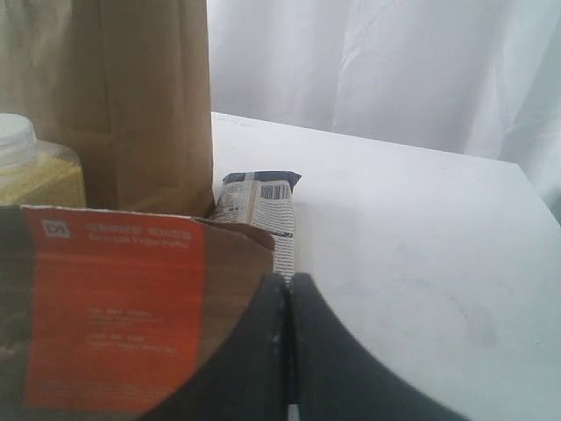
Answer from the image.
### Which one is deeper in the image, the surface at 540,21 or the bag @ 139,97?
The surface at 540,21

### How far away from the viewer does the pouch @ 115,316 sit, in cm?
16.5 cm

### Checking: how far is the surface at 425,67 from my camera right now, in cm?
76.9 cm

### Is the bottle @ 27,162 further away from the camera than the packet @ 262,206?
Nope

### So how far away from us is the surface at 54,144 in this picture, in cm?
31.6 cm

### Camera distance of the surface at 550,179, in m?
0.832 m

